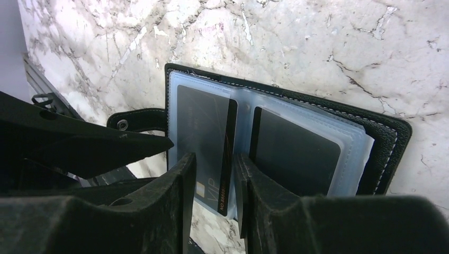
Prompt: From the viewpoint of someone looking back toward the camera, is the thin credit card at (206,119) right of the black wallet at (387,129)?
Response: Yes.

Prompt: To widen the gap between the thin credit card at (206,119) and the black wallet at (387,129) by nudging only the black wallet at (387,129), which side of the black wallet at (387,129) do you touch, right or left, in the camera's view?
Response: Left.

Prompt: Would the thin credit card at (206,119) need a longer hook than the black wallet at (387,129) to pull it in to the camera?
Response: Yes.

